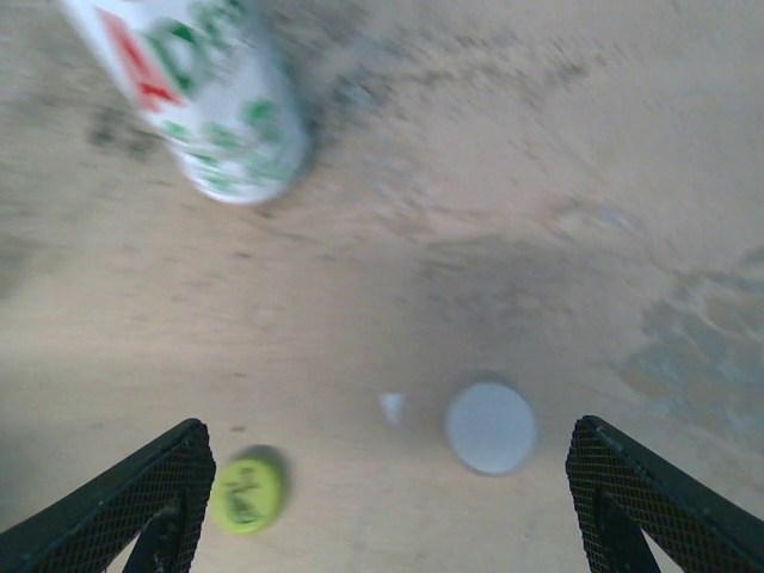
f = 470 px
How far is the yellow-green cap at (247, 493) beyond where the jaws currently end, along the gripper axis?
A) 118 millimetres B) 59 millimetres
B
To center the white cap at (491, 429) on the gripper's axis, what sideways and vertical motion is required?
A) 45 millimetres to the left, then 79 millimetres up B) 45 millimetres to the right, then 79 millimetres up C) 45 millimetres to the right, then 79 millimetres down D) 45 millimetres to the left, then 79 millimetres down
C
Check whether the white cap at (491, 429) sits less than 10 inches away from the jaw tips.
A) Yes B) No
A
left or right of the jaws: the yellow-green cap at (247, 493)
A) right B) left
B
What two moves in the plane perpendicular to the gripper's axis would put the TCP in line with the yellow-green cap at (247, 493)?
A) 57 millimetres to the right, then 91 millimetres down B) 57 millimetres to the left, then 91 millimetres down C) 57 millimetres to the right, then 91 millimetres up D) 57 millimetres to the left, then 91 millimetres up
B
